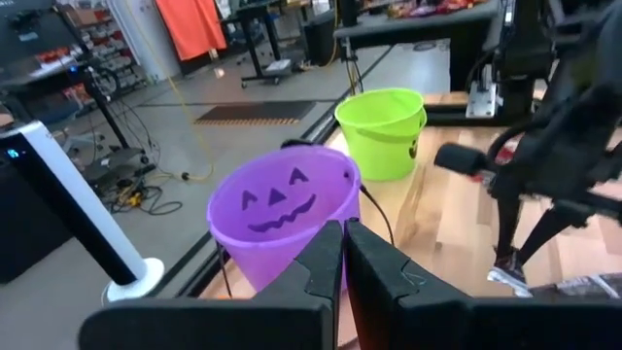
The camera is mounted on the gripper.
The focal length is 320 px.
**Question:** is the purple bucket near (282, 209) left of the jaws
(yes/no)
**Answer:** Yes.

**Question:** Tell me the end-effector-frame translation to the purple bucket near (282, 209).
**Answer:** 0.056 m to the left, 0.140 m down and 0.311 m forward.

